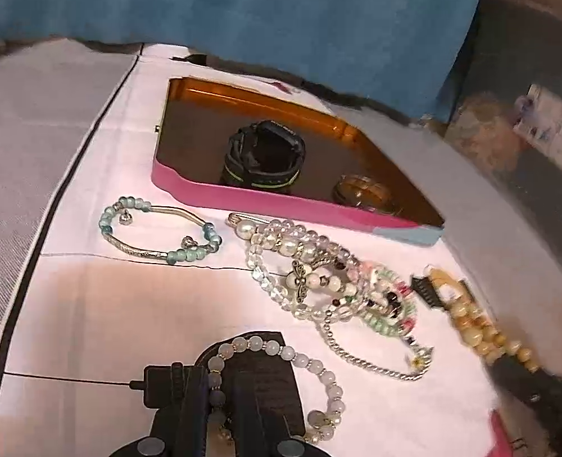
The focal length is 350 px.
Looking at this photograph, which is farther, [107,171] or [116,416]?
[107,171]

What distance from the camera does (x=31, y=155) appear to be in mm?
202

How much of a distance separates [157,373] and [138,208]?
105 mm

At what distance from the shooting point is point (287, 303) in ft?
0.558

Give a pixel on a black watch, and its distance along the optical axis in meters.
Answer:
(265,153), 0.268 meters

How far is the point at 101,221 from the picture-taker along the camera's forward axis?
0.552 ft

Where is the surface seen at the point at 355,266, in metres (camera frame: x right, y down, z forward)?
(0.043, 0.020, 0.196)

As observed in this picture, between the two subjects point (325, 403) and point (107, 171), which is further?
point (107, 171)

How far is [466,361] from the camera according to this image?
186 millimetres

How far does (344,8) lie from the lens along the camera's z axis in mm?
506

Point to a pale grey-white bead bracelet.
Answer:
(327, 379)

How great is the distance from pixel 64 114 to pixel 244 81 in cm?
33.7

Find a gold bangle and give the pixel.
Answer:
(366, 192)

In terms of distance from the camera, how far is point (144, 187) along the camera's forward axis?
209mm

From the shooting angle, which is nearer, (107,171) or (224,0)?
(107,171)

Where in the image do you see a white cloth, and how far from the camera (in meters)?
(108,327), 0.123 meters

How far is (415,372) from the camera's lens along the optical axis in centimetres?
16.4

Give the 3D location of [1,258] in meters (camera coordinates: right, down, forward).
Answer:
(-0.133, 0.009, 0.127)

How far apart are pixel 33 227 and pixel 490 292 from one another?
354 mm

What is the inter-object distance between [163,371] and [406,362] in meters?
0.125

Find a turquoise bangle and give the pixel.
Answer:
[158,237]

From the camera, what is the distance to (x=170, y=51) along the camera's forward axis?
0.570 m
